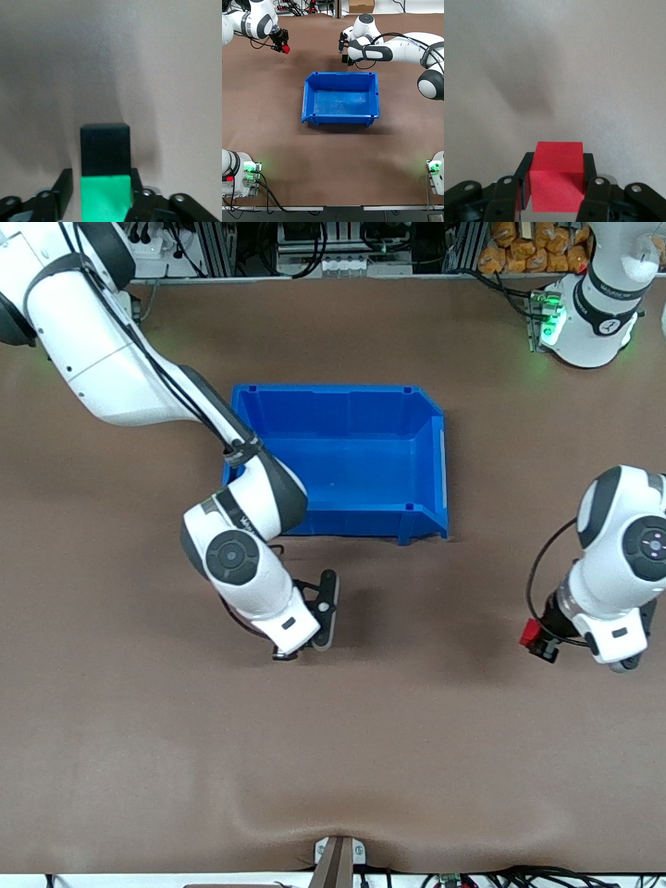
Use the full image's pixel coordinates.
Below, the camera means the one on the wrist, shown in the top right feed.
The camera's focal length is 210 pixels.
* **the red cube at <555, 176> width estimate:** 0.034 m
* **the red cube at <555, 176> depth:** 0.132 m
